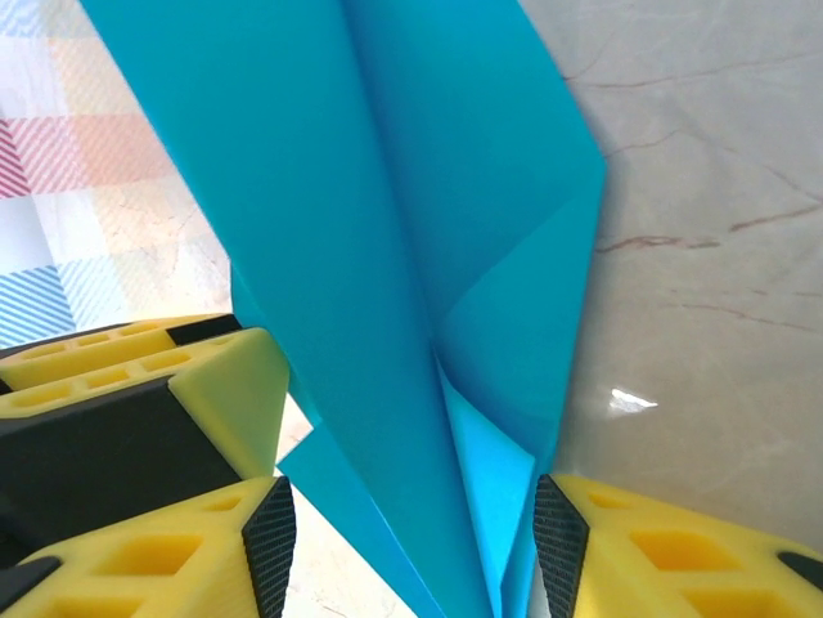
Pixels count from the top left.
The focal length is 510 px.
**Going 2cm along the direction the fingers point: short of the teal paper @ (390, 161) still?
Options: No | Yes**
Yes

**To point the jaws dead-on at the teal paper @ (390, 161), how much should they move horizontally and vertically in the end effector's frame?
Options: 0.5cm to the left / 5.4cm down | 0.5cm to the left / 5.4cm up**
0.5cm to the left / 5.4cm up

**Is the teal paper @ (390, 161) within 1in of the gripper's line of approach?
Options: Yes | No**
No

